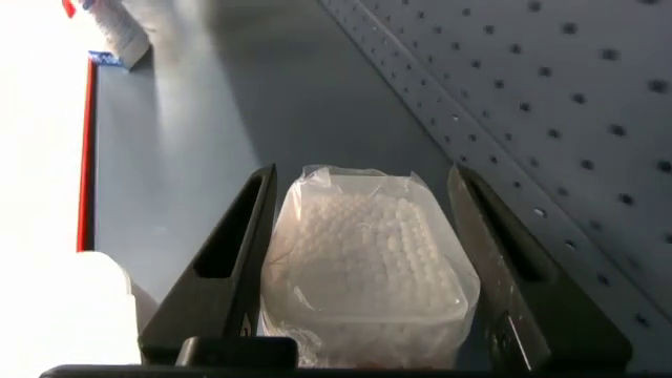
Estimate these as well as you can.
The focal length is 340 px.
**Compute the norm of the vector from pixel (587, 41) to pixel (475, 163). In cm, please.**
11.5 cm

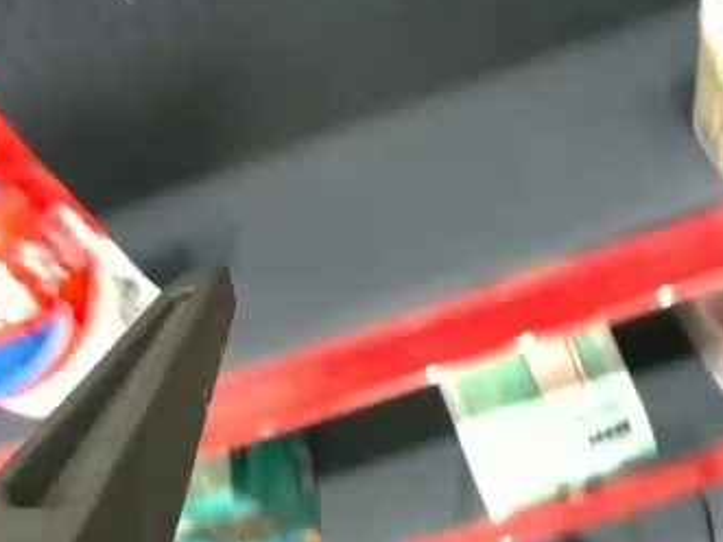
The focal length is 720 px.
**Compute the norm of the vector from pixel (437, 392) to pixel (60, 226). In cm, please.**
50.6 cm

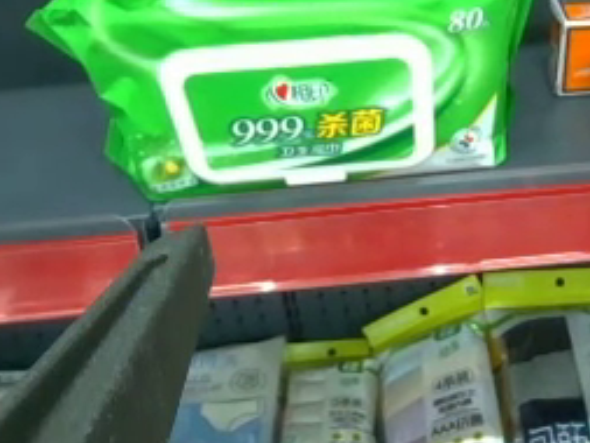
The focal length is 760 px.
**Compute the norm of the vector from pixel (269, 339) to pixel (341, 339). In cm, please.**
7.9 cm

